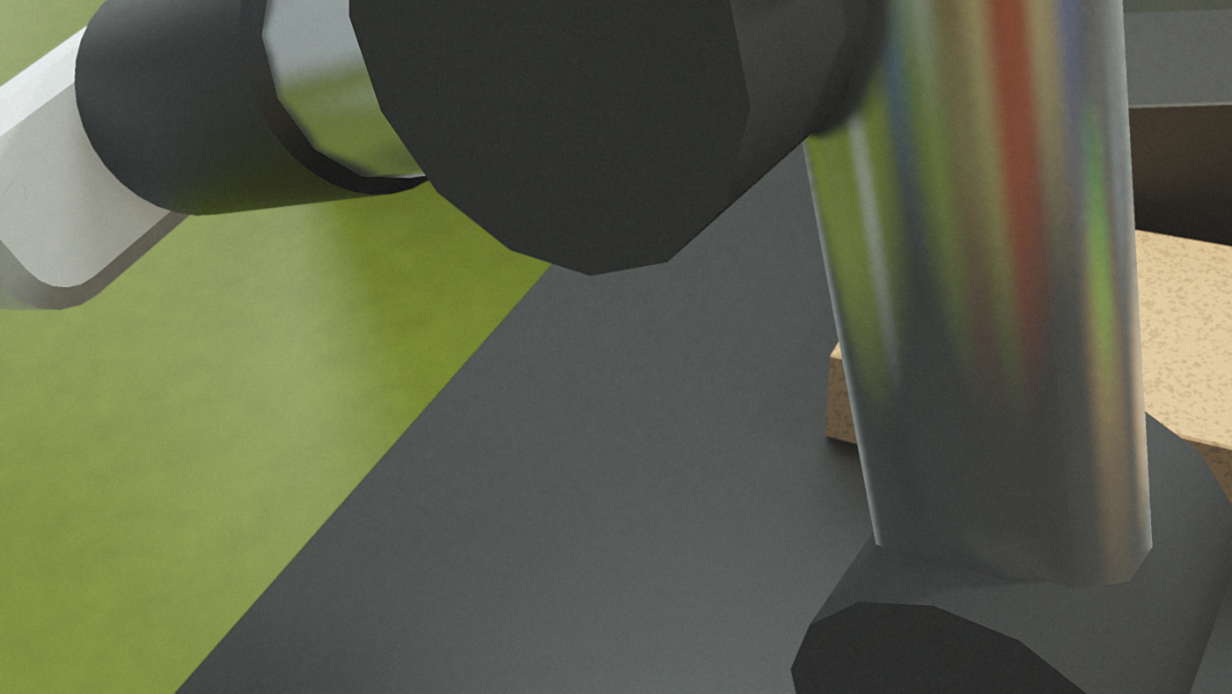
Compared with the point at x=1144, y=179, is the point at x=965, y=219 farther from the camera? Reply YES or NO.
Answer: NO
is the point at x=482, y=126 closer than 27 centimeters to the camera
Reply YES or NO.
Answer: YES
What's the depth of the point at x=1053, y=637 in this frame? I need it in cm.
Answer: 19.3
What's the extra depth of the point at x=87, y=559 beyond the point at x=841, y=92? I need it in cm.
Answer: 123.2
